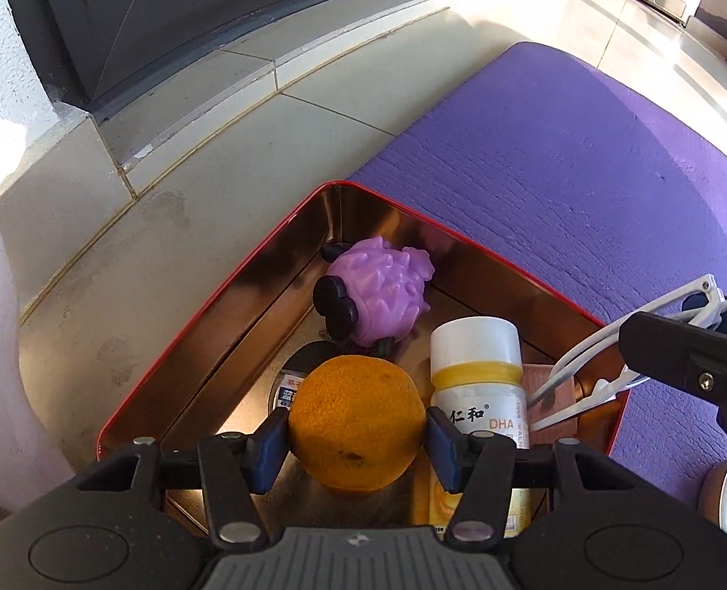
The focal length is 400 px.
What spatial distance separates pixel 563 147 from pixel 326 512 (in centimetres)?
36.3

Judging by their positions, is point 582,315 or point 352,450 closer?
point 352,450

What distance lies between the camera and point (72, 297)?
25.4cm

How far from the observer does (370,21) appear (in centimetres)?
43.6

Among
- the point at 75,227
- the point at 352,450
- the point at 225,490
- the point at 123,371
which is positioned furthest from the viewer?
the point at 75,227

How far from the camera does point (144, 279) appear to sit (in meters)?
0.263

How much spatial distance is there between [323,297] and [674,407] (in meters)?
0.246

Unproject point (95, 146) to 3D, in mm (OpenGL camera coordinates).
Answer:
(-204, 119, -239)

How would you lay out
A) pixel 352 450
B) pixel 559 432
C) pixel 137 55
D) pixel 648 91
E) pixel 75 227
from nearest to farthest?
pixel 352 450 → pixel 559 432 → pixel 75 227 → pixel 137 55 → pixel 648 91

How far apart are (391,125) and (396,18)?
26.9cm

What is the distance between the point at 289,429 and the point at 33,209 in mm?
260

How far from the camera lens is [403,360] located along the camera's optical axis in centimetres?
21.7

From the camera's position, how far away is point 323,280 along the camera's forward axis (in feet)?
0.620

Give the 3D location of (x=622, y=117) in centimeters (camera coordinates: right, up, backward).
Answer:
(32.3, 22.8, -38.2)

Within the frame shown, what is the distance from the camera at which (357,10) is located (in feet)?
1.445

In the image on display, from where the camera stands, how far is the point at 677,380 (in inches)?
3.37

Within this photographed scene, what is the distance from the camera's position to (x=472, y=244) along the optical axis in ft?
0.603

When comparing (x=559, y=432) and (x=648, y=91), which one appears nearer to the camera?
(x=559, y=432)

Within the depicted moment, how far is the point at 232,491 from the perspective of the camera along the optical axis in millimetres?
70

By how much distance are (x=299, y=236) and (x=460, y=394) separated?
112 mm

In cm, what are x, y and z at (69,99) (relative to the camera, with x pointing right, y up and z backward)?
(-27.8, 19.4, -26.6)

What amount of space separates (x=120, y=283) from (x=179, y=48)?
27.4 cm

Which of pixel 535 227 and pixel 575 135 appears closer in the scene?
pixel 535 227
